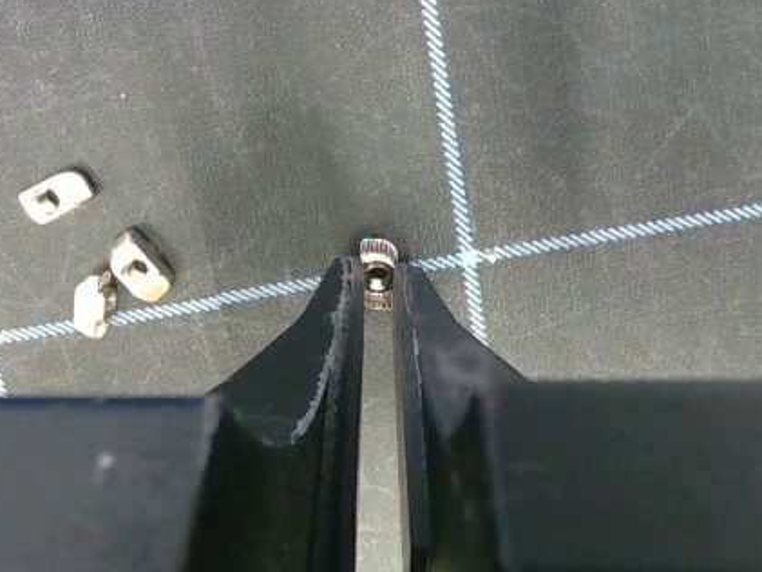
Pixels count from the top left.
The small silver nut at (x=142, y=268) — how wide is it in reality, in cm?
I'd say 1.0 cm.
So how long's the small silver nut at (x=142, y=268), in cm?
That's around 1.5 cm.
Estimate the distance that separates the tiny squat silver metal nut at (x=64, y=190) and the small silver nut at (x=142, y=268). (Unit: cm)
2.3 cm or so.
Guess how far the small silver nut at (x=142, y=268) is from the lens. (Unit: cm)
The small silver nut at (x=142, y=268) sits about 15.1 cm away.
